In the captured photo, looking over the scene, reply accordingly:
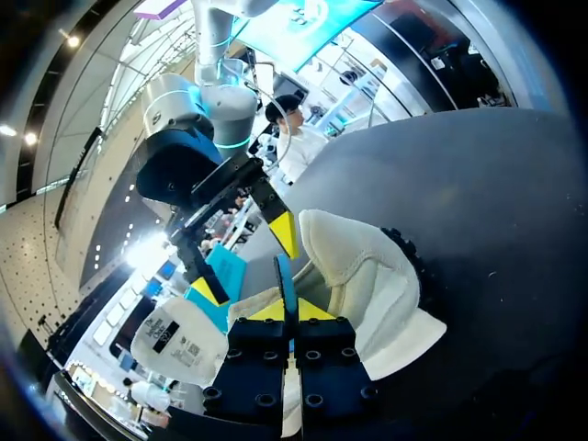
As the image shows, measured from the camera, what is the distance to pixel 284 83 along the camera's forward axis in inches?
169.58

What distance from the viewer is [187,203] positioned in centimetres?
18.3

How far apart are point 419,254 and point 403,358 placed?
100 mm

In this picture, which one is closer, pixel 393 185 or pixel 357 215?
pixel 393 185

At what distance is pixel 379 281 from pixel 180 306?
0.154 metres

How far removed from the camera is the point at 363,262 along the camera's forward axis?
0.090m

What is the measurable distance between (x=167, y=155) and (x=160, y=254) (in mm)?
6697

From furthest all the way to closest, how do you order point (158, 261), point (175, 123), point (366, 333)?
point (158, 261)
point (175, 123)
point (366, 333)

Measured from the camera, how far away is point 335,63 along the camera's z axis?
8.420ft

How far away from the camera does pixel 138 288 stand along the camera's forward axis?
432.2 centimetres

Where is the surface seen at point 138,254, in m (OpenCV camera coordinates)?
(-5.028, 0.978, 4.830)

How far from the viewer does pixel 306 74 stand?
11.588 ft

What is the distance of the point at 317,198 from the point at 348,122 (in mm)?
4041

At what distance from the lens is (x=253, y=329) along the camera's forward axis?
0.072 meters

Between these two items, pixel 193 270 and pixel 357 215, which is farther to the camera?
pixel 357 215

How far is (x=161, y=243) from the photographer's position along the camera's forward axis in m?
5.350

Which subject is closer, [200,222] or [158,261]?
[200,222]

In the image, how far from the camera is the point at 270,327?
0.246 ft

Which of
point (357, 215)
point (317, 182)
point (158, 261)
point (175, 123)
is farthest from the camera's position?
point (158, 261)

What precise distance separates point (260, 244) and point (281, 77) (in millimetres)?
5422

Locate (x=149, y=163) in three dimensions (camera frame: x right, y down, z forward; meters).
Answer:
(-0.112, -0.049, 0.117)

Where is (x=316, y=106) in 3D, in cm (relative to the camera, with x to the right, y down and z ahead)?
(60.5, -297.9, 420.1)

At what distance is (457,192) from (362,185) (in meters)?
0.207
